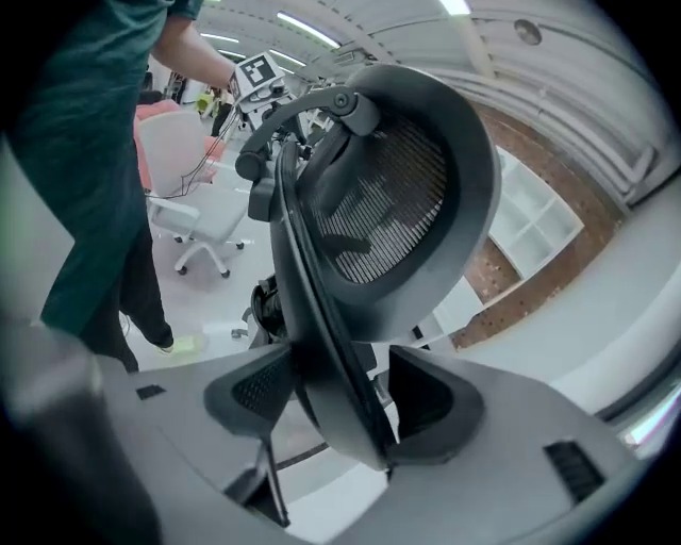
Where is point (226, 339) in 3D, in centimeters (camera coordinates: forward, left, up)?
(79.3, 69.4, -42.0)

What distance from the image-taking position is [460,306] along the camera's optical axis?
41.86 inches

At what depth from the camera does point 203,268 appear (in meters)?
0.93

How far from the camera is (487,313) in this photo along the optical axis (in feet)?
3.87

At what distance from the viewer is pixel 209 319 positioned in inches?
31.18

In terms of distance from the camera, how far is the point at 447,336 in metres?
1.49

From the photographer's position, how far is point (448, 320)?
3.156ft

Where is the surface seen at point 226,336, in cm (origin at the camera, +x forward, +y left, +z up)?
(79.9, 69.7, -40.9)

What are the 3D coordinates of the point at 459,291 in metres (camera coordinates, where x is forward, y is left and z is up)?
(1.182, -0.999, -0.189)

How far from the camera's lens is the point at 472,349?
46.05 inches

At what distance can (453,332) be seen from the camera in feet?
4.67

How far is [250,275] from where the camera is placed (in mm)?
1115
